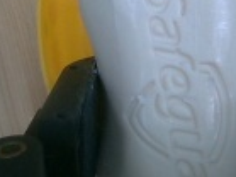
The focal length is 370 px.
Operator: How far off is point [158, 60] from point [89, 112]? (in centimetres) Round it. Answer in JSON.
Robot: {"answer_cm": 2}
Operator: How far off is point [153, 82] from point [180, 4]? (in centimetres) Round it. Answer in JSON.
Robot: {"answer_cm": 2}
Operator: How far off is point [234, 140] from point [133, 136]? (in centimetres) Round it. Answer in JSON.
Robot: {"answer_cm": 2}
